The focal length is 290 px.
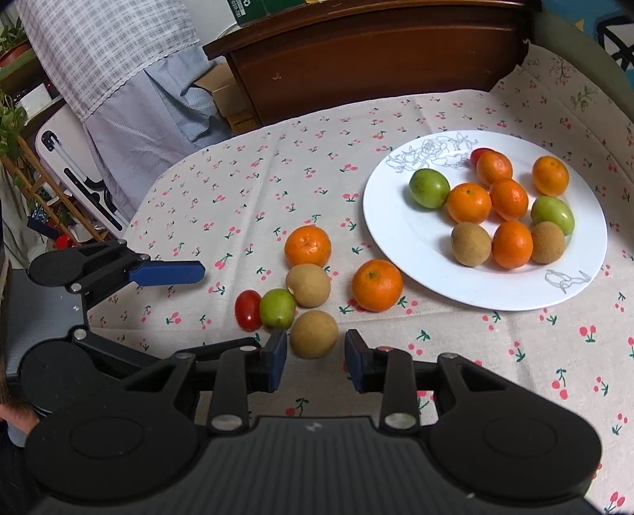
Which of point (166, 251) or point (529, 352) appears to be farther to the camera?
point (166, 251)

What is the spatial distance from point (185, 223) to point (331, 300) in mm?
213

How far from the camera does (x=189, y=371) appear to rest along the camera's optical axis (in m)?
0.079

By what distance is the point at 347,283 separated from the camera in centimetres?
19.9

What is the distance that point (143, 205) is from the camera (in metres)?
0.392

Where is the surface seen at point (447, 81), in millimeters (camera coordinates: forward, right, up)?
(322, 189, 257)

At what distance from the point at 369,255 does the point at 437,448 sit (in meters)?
0.167

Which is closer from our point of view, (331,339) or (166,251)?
(331,339)

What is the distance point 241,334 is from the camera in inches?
7.83

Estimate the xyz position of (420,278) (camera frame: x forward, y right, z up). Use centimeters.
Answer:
(16.6, 6.3, -0.8)

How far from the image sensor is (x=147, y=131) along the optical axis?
53.9 cm

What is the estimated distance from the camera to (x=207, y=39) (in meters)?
0.656

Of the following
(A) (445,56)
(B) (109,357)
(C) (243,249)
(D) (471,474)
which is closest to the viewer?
(D) (471,474)

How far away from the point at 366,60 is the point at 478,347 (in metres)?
0.381

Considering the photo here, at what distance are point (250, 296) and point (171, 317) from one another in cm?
8.9

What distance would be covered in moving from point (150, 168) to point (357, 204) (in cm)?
58.7

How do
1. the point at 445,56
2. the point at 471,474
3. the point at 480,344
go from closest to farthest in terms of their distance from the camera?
the point at 471,474
the point at 480,344
the point at 445,56

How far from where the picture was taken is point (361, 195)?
0.251 metres

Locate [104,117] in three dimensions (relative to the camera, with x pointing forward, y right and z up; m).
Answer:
(0.486, -0.479, 0.340)

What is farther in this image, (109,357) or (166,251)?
(166,251)

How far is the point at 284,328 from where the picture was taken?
18.2cm

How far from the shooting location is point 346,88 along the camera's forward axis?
14.82 inches

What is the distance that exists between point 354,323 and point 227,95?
0.580 metres
